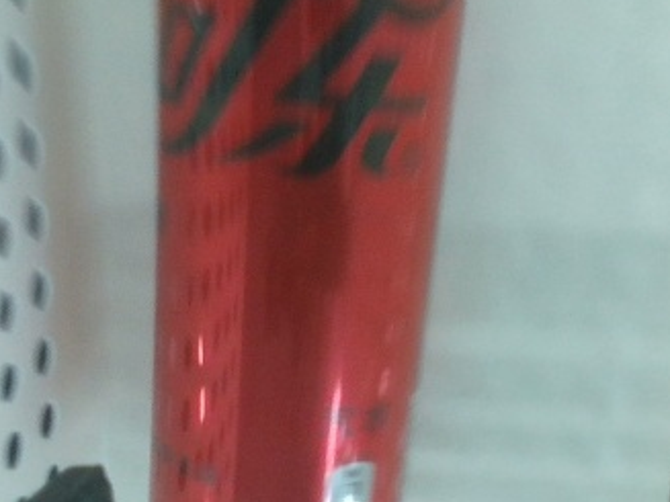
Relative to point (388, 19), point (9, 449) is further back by 4 cm.
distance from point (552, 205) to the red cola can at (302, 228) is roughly 8 cm
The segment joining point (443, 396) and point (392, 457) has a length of 4 cm.
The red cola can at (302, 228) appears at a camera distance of 16 cm.
